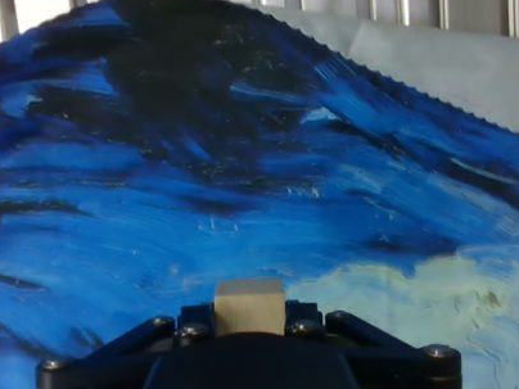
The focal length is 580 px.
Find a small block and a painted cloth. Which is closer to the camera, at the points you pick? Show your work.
Small block: at (249, 303), depth ≈ 14.1 cm
Painted cloth: at (166, 184), depth ≈ 33.9 cm
Compare the depths: 14.1 < 33.9
Closer: small block
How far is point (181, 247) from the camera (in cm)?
34.5
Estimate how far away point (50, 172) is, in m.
0.34
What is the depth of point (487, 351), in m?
0.36
